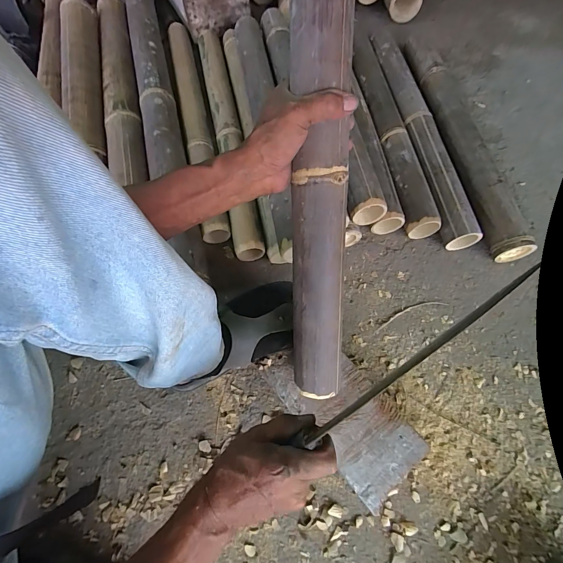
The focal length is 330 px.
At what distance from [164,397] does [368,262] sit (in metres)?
0.442

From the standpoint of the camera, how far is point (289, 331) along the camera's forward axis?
47.9cm

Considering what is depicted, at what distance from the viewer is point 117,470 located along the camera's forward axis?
510 millimetres

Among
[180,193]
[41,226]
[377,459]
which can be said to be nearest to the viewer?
[41,226]

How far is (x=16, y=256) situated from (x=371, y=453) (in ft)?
1.528

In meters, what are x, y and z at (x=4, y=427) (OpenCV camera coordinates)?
(-0.185, 0.097, 0.217)

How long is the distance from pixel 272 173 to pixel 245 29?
0.620 m

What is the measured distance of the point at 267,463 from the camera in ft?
0.933

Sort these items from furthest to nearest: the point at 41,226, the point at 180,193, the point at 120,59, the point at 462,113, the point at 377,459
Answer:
the point at 120,59, the point at 462,113, the point at 377,459, the point at 180,193, the point at 41,226

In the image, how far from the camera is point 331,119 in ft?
1.060

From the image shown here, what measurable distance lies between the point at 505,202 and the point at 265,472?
62.5 centimetres

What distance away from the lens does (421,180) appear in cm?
61.9

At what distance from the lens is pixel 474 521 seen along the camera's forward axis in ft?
1.544

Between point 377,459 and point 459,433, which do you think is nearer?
point 377,459

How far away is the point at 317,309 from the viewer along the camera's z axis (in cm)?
39.8

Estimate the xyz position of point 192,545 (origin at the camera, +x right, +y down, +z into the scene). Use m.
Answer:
(-0.077, 0.228, 0.281)

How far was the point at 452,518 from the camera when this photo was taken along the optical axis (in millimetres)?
474

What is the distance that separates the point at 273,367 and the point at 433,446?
0.281m

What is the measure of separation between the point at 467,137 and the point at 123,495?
0.908 meters

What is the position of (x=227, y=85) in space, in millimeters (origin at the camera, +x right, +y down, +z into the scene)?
(-131, -477, 789)

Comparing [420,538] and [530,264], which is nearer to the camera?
[420,538]

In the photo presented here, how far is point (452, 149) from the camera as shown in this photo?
68.1 cm

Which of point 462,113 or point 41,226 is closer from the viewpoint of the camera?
point 41,226
